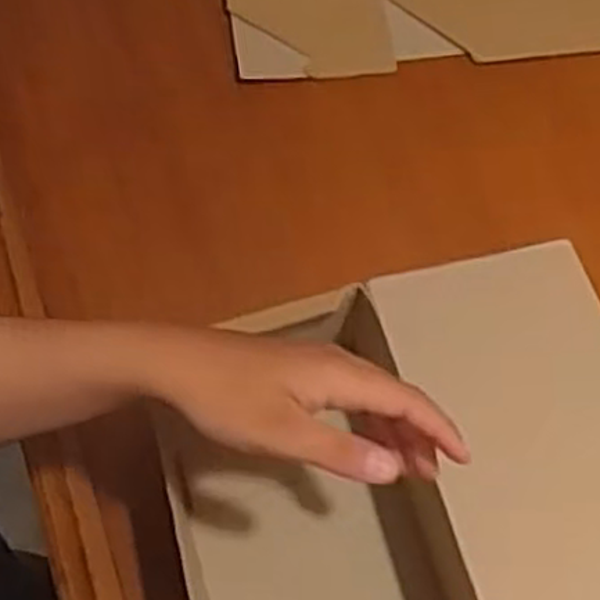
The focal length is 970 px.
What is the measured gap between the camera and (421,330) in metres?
0.58

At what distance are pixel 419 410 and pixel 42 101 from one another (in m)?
0.55

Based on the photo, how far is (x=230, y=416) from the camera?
42.1 cm

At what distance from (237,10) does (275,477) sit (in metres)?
0.41

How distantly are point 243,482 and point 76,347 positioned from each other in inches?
8.45

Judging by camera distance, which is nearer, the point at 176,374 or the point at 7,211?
the point at 176,374

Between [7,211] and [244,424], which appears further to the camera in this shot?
[7,211]

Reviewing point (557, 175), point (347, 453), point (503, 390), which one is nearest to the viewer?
point (347, 453)

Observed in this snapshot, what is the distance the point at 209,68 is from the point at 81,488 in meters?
0.37

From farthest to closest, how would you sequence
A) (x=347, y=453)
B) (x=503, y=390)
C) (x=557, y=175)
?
(x=557, y=175), (x=503, y=390), (x=347, y=453)

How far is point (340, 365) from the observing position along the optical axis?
433 millimetres

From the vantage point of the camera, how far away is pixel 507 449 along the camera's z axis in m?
0.56

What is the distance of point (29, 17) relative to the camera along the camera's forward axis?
0.89 metres

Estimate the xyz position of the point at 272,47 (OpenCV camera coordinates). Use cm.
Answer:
(-2.3, -20.8, 79.8)

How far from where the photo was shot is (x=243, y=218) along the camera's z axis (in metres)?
0.77

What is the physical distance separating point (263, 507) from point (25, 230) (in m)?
0.32

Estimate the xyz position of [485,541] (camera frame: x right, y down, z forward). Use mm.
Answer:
(102, 132, 529)

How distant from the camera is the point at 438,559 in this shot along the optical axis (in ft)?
1.95

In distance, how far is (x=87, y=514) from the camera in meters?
0.62

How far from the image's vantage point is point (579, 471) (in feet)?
1.81

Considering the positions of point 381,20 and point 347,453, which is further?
point 381,20

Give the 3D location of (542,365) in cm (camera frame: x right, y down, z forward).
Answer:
(14.5, 3.9, 57.7)

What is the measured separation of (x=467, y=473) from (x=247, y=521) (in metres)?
0.15
